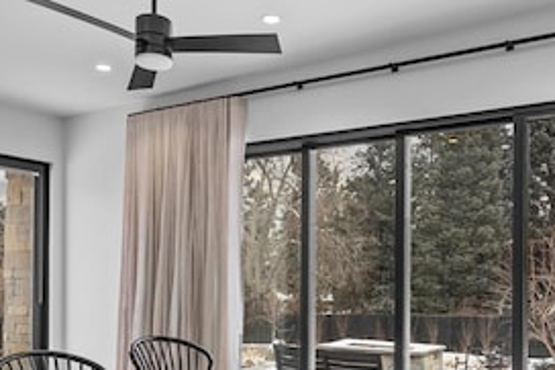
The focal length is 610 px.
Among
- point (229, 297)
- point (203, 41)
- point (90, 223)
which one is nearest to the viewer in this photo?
point (203, 41)

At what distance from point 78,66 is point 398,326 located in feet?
10.1

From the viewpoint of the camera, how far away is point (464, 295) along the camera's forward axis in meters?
3.83

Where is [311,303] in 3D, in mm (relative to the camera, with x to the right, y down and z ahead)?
(267, 910, 4568)

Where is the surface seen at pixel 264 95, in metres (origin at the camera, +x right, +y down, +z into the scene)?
(-0.08, -0.68, 4.95)

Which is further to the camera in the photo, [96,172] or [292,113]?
[96,172]

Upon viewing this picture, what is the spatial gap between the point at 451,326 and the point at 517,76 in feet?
5.30

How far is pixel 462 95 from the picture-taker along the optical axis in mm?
3932

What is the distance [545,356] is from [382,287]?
1193 mm

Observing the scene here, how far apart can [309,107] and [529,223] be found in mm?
1862

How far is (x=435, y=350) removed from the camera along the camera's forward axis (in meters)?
3.94

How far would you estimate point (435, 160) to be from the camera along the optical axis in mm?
4094

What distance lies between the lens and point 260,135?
4.95 meters

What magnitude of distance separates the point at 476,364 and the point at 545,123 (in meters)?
1.57

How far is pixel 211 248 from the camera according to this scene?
489cm

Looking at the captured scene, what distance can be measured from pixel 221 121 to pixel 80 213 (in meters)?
2.05

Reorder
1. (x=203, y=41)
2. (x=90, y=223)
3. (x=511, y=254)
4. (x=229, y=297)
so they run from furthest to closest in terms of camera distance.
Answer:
(x=90, y=223), (x=229, y=297), (x=511, y=254), (x=203, y=41)

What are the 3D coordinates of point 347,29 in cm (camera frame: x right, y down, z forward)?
(47, -97, 405)

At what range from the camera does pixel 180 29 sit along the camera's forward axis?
163 inches

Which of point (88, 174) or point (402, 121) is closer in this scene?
point (402, 121)

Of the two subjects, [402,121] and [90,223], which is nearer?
[402,121]

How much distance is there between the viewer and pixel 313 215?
4.69 metres

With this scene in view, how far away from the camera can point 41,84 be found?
5392 mm
